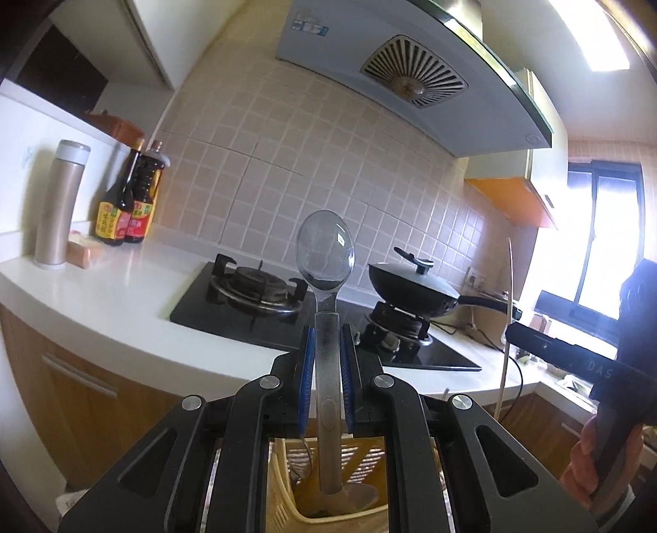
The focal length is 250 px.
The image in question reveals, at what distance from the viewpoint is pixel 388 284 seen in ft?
2.113

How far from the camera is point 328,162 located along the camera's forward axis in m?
0.822

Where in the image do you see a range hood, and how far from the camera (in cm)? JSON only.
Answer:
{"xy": [410, 74], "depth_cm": 57.4}

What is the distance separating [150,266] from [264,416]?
532 millimetres

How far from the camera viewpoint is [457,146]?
89.4 cm

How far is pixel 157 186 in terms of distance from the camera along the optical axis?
1.904ft

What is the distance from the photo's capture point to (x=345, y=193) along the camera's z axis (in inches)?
34.14

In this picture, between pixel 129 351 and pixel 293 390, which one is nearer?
pixel 293 390

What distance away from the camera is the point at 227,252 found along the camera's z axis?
772 millimetres

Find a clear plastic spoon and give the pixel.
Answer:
(326, 287)

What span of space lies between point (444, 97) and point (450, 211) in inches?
20.82

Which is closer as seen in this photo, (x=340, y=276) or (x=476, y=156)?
(x=340, y=276)

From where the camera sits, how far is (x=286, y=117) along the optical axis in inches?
29.09

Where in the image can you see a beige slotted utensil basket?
[283,492]

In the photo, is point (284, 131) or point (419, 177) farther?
point (419, 177)

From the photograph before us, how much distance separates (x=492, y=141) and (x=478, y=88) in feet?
0.892

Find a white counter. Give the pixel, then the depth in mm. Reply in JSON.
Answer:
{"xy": [122, 295], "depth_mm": 287}

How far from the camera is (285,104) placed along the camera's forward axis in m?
0.725

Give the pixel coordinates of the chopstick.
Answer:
(511, 295)

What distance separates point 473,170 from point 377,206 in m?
0.553

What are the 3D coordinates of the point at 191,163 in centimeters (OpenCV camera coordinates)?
(-44.7, -35.3, 67.9)

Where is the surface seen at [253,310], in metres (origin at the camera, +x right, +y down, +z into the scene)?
(-0.142, 0.073, 0.463)
